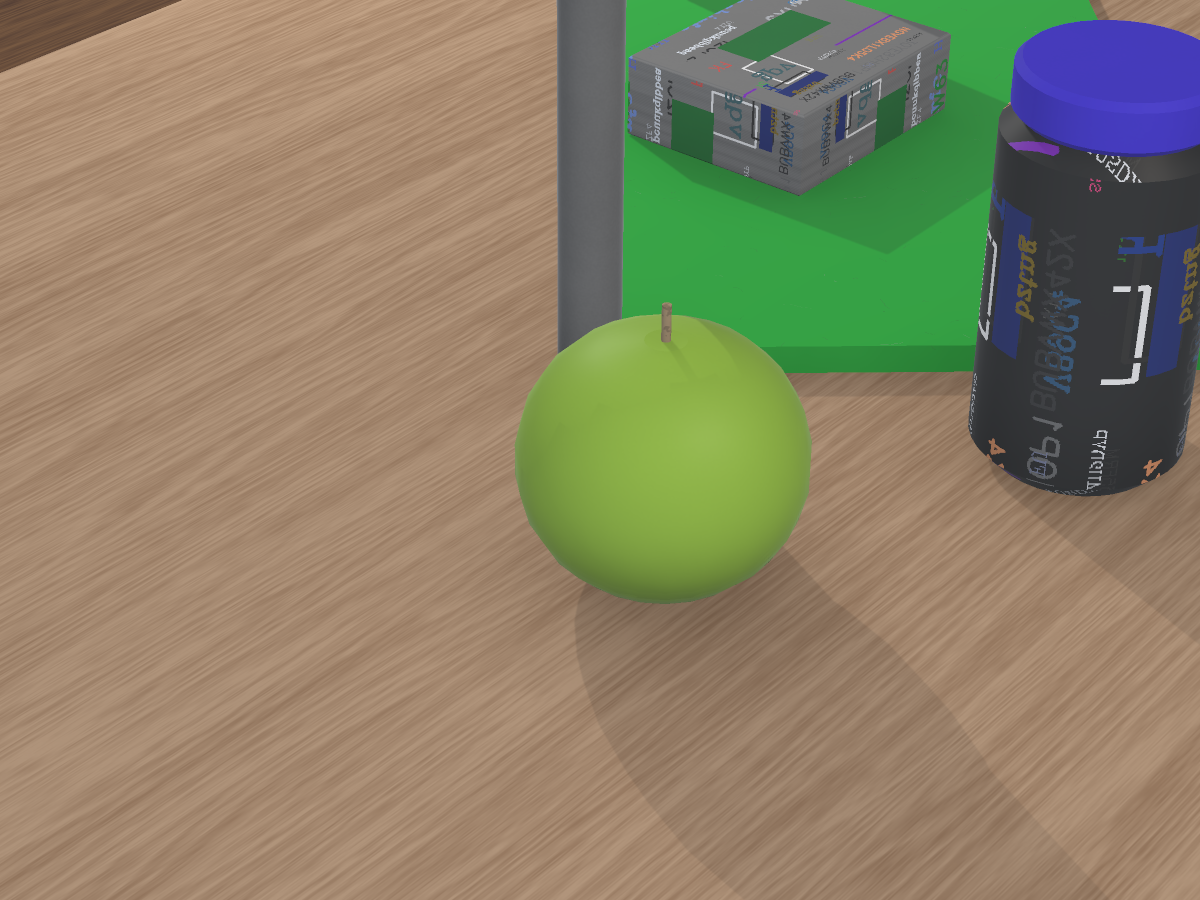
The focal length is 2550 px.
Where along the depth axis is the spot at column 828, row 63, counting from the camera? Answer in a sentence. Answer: Looking through the camera, the spot at column 828, row 63 is about 33.7 in away.
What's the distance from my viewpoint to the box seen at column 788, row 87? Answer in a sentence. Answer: In this image, the depth of the box seen at column 788, row 87 is roughly 33.0 in.
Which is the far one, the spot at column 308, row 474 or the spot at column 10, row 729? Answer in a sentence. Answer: As for the spot at column 308, row 474 and the spot at column 10, row 729, the farther away is the spot at column 308, row 474.
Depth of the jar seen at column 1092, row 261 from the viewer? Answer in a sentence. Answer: From the lens, the jar seen at column 1092, row 261 is about 26.0 in away.
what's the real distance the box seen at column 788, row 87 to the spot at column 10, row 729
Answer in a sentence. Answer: distance from the box seen at column 788, row 87 to the spot at column 10, row 729 is roughly 13.9 in
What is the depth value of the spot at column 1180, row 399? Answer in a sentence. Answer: The spot at column 1180, row 399 appears at a camera distance of 27.4 in.
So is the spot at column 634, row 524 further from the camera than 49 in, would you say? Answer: no
